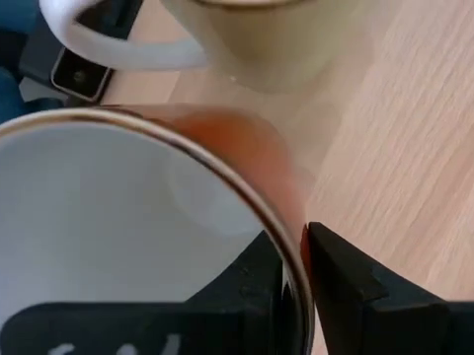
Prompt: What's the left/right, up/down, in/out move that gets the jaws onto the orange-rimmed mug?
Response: 7.4 cm to the left, 0.2 cm up, 2.6 cm forward.

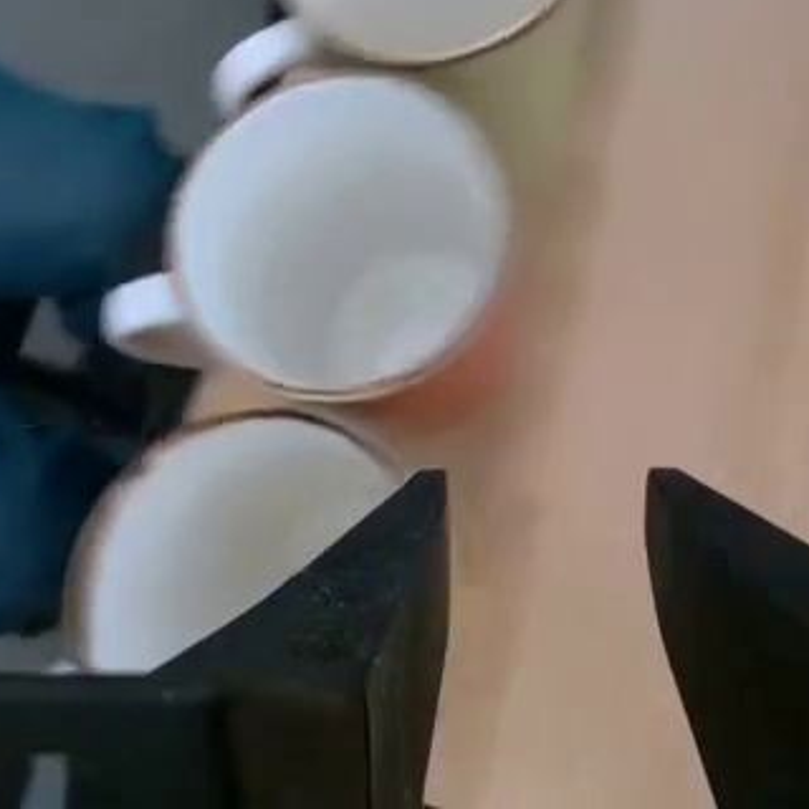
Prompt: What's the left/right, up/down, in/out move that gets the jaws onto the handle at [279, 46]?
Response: 7.2 cm to the left, 5.8 cm up, 16.8 cm forward.

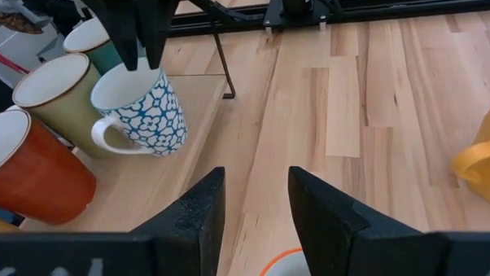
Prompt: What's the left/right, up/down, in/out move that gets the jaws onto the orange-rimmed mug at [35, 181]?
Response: 21.1 cm to the left, 8.3 cm down, 13.1 cm forward.

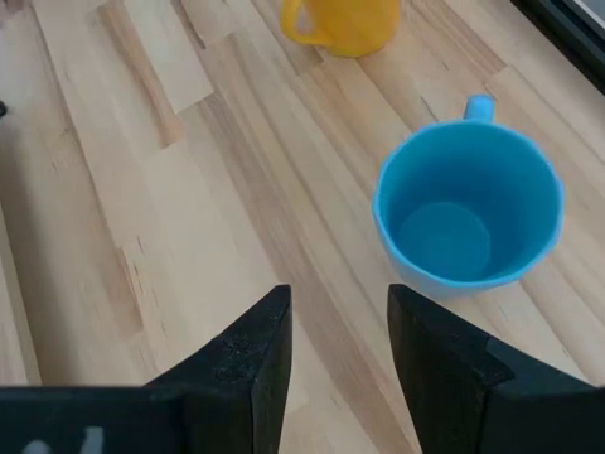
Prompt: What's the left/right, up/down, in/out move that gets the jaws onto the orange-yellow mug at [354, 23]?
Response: 2.6 cm to the right, 9.5 cm up, 25.3 cm forward.

